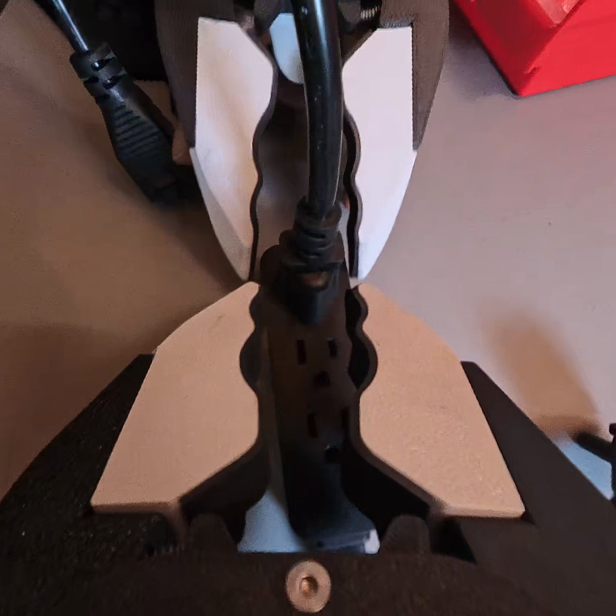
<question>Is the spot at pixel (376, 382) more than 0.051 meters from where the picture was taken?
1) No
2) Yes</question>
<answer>2)</answer>
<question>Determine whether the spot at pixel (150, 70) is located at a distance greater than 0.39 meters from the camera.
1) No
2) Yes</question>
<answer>1)</answer>
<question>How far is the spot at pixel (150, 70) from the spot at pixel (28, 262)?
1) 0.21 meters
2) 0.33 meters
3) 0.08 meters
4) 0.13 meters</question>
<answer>4)</answer>
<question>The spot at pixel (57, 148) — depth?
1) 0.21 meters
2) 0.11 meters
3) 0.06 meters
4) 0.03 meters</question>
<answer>1)</answer>
